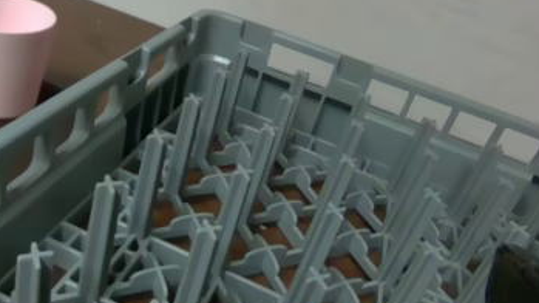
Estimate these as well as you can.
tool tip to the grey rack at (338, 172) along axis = 24.3 centimetres
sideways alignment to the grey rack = right 7.6 centimetres
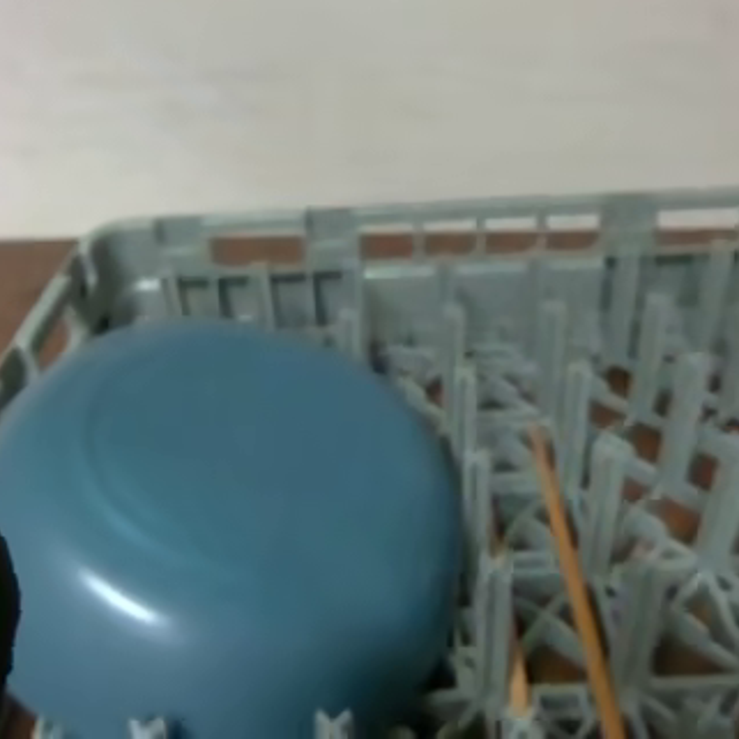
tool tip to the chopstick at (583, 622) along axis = 15.6 centimetres
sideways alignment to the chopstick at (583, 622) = right 7.6 centimetres
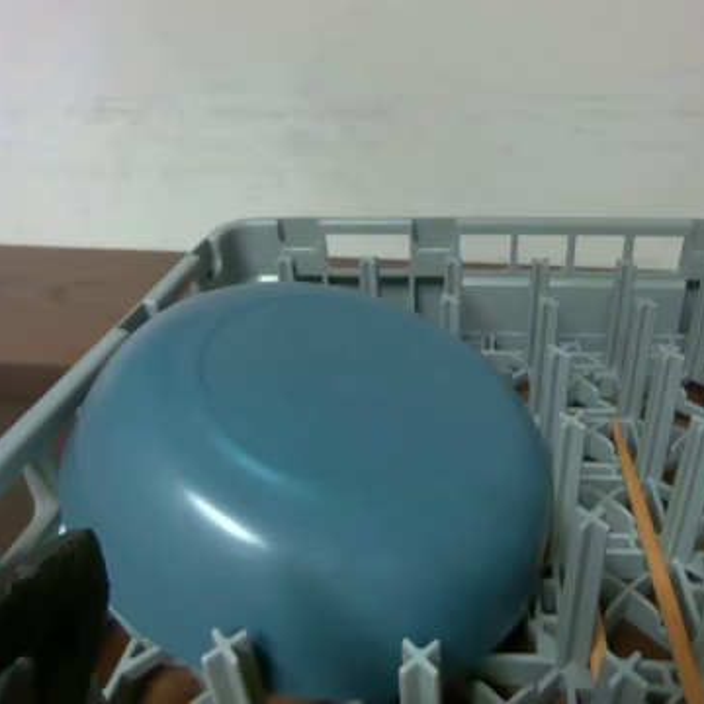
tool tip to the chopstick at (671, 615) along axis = 11.7 centimetres
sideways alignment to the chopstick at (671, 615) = right 9.8 centimetres
